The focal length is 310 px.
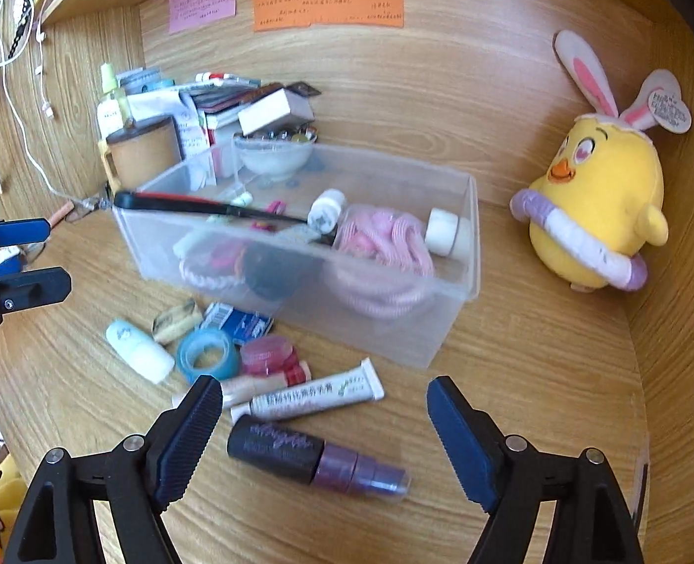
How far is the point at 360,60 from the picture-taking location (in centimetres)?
31.1

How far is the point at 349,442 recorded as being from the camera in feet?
0.487

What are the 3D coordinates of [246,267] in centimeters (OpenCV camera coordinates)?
(-6.0, -0.9, 17.7)

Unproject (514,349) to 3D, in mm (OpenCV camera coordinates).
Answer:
(125, 47, 198)

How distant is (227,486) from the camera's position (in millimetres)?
123

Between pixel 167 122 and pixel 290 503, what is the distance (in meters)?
0.387

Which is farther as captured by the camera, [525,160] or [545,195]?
[525,160]

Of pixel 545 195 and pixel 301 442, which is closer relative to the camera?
pixel 301 442

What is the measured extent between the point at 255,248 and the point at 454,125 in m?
0.304

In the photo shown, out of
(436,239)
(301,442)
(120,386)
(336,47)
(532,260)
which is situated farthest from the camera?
(336,47)

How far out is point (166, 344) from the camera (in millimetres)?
185

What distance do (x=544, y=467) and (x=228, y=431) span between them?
6.05 inches

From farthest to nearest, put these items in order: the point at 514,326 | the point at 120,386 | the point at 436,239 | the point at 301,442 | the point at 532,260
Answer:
the point at 532,260
the point at 436,239
the point at 514,326
the point at 120,386
the point at 301,442

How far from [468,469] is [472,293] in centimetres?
8.1

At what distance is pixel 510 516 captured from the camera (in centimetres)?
4.3

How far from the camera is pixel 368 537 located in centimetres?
10.9

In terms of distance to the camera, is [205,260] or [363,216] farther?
[363,216]

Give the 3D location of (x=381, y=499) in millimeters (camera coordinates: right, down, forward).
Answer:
(20, 108, 125)

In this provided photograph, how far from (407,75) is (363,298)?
12.06 inches

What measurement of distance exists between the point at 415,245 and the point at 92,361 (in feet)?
0.885

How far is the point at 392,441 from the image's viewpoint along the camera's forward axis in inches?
5.89

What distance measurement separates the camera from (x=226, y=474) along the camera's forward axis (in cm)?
12.8

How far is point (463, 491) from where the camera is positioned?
0.126 meters
